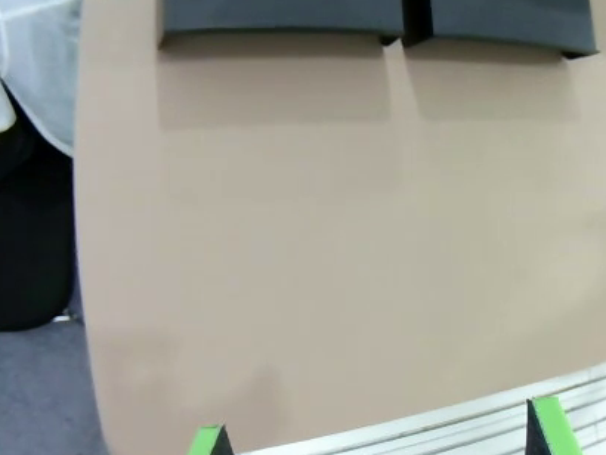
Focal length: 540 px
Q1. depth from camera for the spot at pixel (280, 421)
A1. Around 0.432 m.

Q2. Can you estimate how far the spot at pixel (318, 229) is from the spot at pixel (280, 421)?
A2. Around 0.170 m.

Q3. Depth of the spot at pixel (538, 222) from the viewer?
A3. Around 0.526 m.

